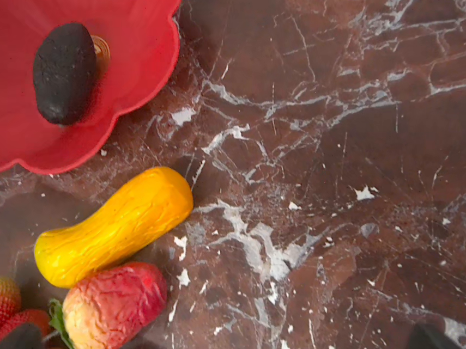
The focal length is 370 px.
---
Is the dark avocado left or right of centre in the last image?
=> Left.
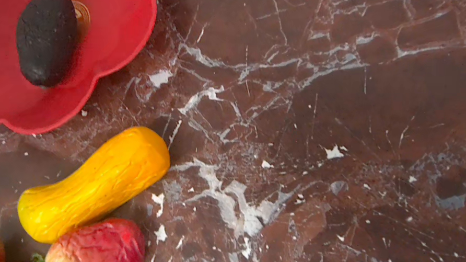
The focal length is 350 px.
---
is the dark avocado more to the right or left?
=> Left.
